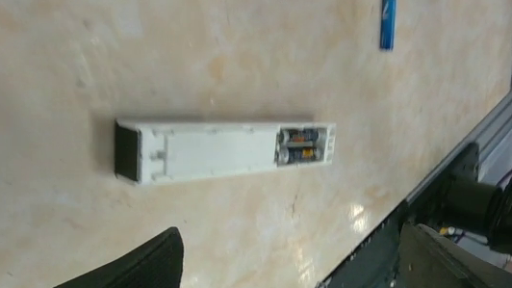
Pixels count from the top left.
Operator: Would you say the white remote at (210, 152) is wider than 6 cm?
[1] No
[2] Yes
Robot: 1
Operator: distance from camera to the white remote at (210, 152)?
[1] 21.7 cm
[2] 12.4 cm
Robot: 1
